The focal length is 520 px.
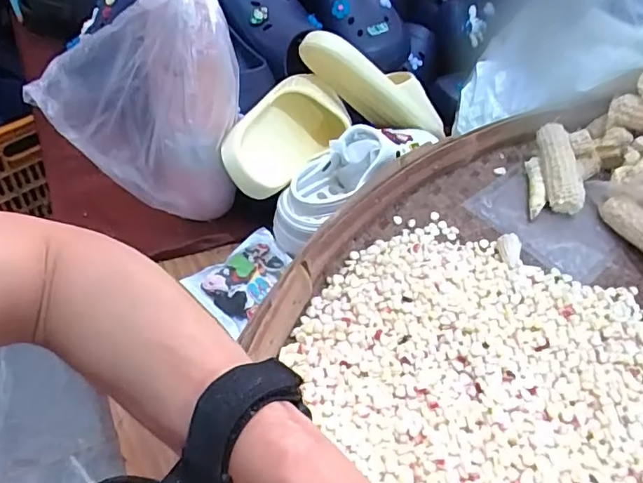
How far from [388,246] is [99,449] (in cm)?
77.9

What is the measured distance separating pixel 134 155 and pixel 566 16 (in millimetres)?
560

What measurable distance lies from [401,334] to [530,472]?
0.147 m

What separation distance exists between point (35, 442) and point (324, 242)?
869 mm

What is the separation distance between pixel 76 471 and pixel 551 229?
3.051ft

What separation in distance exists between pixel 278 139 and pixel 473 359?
31.3 centimetres

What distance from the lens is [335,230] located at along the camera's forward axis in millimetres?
487

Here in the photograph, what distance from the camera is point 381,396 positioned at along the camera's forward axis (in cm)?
42.9

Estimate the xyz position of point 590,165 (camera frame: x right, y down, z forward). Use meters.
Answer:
(0.327, -0.093, 0.629)

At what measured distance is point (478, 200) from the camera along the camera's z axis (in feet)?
2.023

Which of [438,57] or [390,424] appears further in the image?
[438,57]

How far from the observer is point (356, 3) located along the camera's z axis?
29.18 inches

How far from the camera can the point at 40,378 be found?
1.120 metres

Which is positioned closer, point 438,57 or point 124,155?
point 124,155

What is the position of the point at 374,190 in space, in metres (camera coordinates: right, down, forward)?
(0.055, -0.052, 0.528)

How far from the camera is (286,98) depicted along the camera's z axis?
64.9 cm

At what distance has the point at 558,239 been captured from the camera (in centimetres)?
58.1

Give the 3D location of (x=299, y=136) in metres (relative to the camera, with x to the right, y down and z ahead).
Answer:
(-0.027, -0.127, 0.626)

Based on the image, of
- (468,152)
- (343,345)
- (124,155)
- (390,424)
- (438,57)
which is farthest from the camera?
(438,57)

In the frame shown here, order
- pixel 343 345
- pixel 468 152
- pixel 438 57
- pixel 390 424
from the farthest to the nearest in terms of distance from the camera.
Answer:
pixel 438 57 → pixel 468 152 → pixel 343 345 → pixel 390 424

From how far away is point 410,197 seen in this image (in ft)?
1.973

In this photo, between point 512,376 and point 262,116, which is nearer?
point 512,376

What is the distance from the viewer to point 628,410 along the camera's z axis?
431mm
